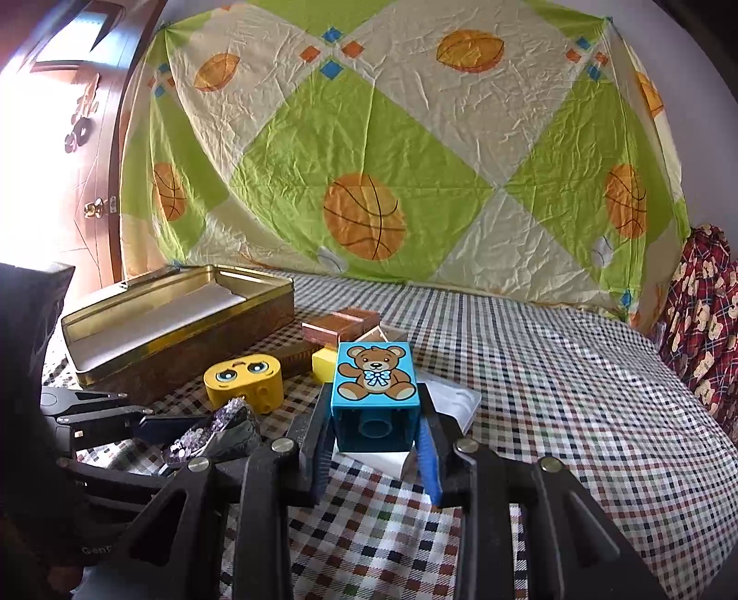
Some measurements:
Is the blue bear block at column 375, row 400 less broad than 1 centimeter? Yes or no? -> No.
If the blue bear block at column 375, row 400 were pushed to the yellow block at column 324, row 359, would it move closer to the viewer or farther from the viewer? -> Farther.
